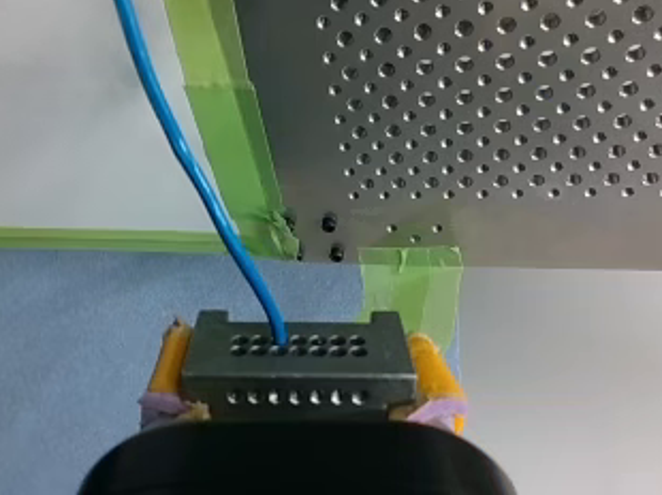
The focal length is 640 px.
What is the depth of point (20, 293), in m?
0.635
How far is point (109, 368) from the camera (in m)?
0.663
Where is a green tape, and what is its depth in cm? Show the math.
Pixel: (413, 276)
Opposite edges: (366, 298), (458, 298)
Apparent size = 458 - 366 = 92 px
Physical size: about 6.8 cm
Depth = focal length * physical size / apparent size = 640 * 6.8 / 92 = 47.3 cm
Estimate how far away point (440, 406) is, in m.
0.114
